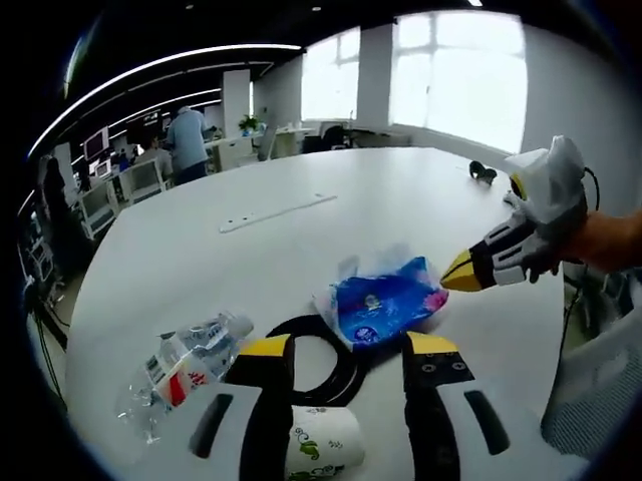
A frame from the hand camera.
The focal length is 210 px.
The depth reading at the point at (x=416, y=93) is 201.3 centimeters.
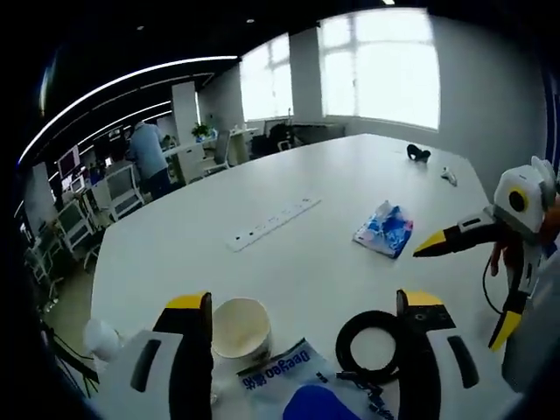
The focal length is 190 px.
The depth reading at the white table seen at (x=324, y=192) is 57.7 centimeters.
